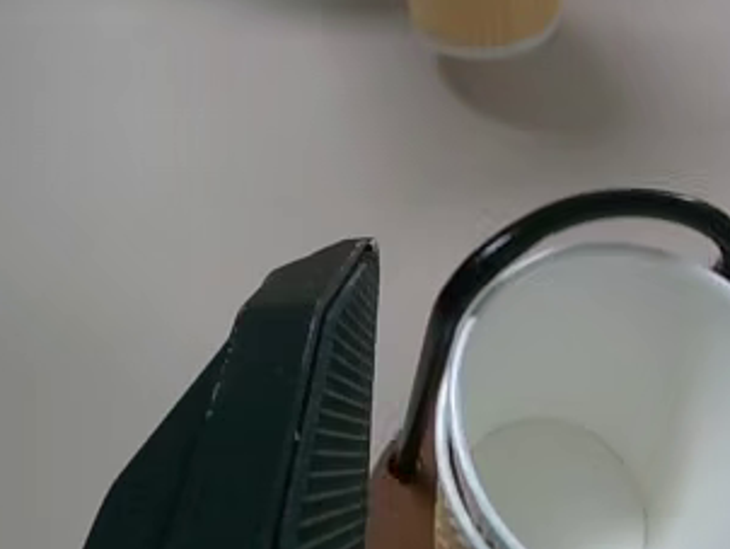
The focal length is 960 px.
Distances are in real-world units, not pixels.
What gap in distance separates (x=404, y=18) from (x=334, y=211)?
8.9 centimetres

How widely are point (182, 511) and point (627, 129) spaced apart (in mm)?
304

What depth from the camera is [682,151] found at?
1.114ft

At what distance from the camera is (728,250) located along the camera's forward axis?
0.187 metres

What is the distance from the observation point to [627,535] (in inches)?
10.61

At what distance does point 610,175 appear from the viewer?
0.334 m

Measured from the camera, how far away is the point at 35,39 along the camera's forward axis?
349mm

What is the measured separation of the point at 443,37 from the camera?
0.327 meters

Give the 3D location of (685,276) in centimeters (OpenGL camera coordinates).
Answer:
(6.5, -0.1, -19.0)

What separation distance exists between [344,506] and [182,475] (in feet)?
0.050

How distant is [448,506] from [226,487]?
134mm

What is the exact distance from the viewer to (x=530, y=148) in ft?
1.104

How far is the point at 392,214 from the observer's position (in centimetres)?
32.2

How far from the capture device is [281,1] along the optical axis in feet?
1.181

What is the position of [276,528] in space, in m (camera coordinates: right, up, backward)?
(-0.006, -0.016, -0.065)

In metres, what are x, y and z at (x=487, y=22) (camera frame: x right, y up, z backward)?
(0.042, 0.086, -0.317)
